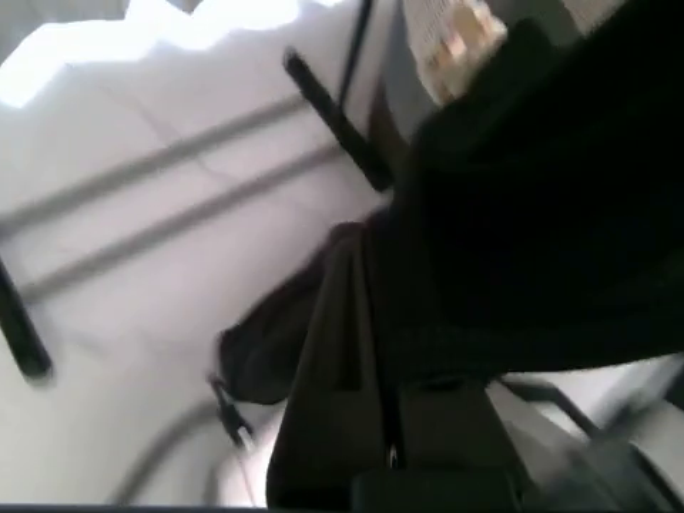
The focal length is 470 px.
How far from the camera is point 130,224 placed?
2.809ft

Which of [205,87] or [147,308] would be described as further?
[205,87]

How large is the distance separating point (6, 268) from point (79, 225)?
0.446ft

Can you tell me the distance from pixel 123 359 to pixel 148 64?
636mm

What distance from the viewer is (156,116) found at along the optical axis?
0.95m

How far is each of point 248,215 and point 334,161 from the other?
22.7 centimetres

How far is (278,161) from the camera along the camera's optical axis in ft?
3.21

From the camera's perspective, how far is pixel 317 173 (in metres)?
0.99

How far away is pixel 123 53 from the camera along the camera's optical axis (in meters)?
0.98

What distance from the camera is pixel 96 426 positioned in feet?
2.34

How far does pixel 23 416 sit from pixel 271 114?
73.2cm

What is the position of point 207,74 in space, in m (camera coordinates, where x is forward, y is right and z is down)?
(1.020, -0.299, -0.404)

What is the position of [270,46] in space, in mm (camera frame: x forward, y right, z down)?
(1086, -170, -495)

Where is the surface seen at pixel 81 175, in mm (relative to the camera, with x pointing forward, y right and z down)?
(871, -499, -155)

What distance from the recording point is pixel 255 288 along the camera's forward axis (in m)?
0.86

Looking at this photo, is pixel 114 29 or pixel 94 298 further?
pixel 114 29

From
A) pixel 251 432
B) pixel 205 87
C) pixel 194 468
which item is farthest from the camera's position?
pixel 205 87

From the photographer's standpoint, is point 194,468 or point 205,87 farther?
point 205,87

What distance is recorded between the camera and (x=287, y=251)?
905 mm

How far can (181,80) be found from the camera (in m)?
1.00

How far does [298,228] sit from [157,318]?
1.035 ft

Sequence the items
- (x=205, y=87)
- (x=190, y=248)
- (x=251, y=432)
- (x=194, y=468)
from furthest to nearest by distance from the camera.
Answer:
(x=205, y=87) > (x=190, y=248) > (x=194, y=468) > (x=251, y=432)

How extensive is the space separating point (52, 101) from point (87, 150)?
0.13 meters
